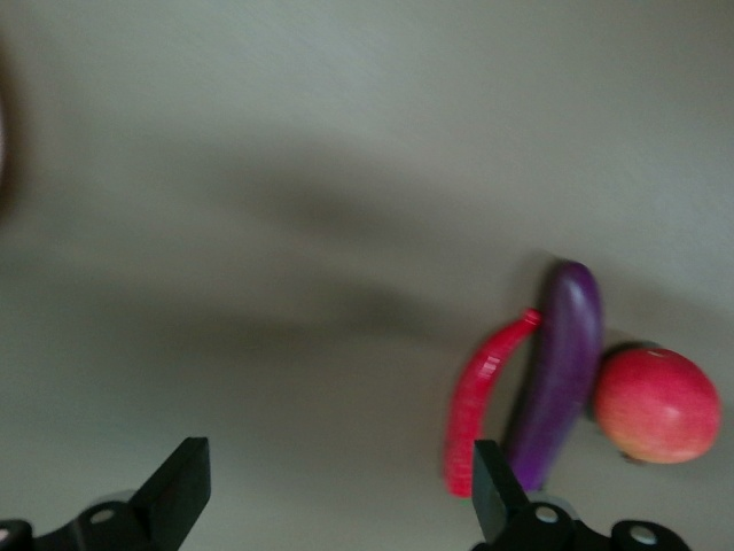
distance, fingertips to the chili pepper at [483, 370]: 0.184m
horizontal and vertical end effector correction for the purple eggplant at [571, 327]: 0.142m to the right, 0.020m up
the purple eggplant at [571, 327] depth along approach from the fingertips: 0.130m
lateral gap from the fingertips to the red fruit at [656, 402]: 0.209m to the right
